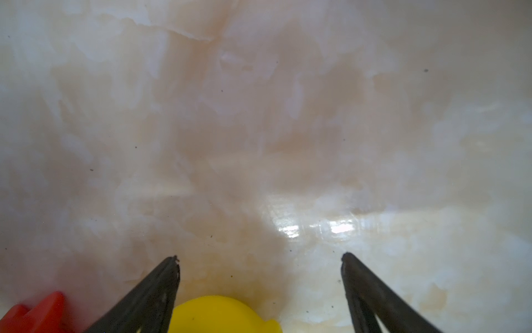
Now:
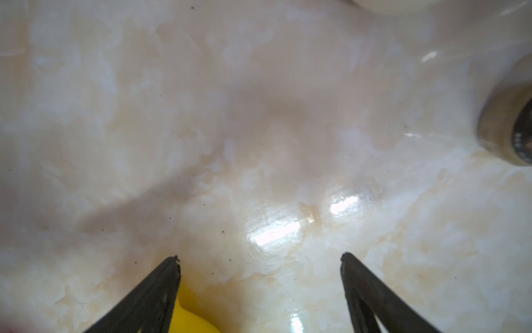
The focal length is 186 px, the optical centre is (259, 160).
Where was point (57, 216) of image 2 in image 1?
[167, 206]
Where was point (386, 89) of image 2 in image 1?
out of view
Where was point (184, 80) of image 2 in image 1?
[379, 133]
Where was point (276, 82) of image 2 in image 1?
[475, 171]
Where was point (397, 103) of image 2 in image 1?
out of view
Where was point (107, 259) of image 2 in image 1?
[202, 262]
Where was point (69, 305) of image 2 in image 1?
hidden
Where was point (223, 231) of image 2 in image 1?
[339, 280]
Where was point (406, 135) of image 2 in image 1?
out of view
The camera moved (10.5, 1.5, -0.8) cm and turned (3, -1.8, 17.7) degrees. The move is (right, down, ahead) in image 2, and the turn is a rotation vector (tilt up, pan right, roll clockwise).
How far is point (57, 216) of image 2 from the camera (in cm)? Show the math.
Match in image 1: (167, 206)
Lens distortion: small
Corrected for the turn = (167, 206) rotated by (-3, 1.8, -17.7) degrees = (192, 241)
Parallax in x = 192 - 57 = 135 px
Pixels from centre = 192 - 259 = -67 px
Depth = (focal length × move right - pixels from centre × move ahead) / parallax = (186 × 10.5 - (-67) × (-0.8)) / 135 = (1953 - 53.6) / 135 = 1899.4 / 135 = 14.1 cm
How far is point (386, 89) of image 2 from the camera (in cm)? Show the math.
Match in image 1: out of view, so can't triangulate
Depth by eye ≈ 9.9 cm
